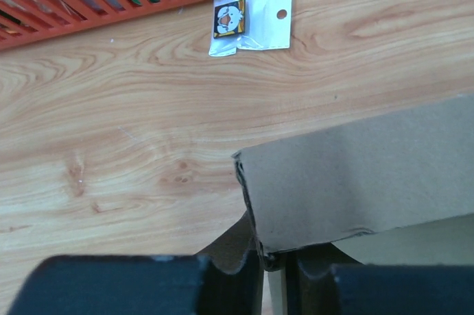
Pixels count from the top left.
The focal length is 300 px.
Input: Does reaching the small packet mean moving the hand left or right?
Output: Left.
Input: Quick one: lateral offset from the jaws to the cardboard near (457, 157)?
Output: 5cm to the right.
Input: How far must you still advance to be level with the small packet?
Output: 14cm.
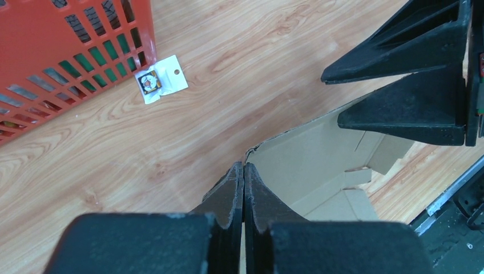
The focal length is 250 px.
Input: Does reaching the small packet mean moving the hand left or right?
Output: Left.
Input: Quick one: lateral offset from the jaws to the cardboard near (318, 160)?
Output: 7cm to the right.
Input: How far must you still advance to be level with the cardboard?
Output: 5cm.
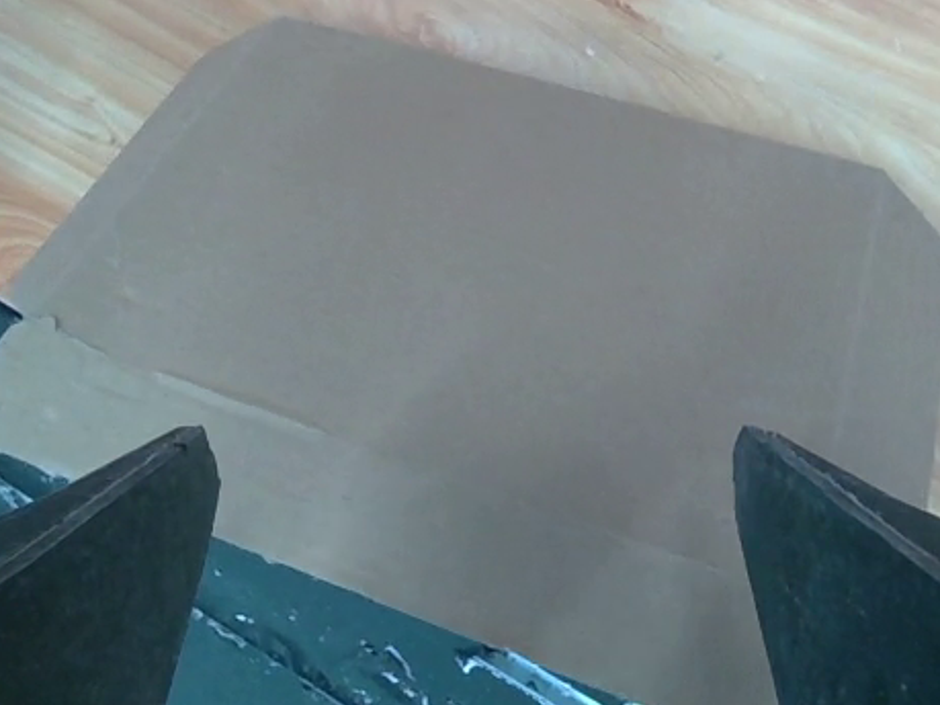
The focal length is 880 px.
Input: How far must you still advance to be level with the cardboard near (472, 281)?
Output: 7cm.
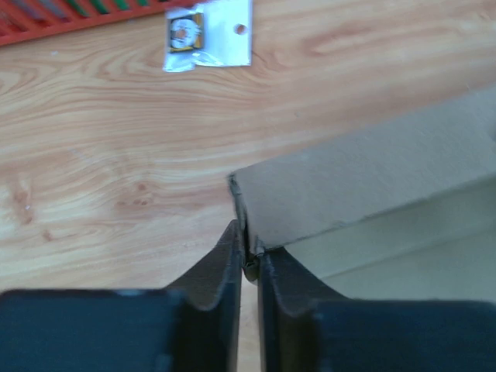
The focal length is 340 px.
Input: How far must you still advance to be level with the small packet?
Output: 16cm.
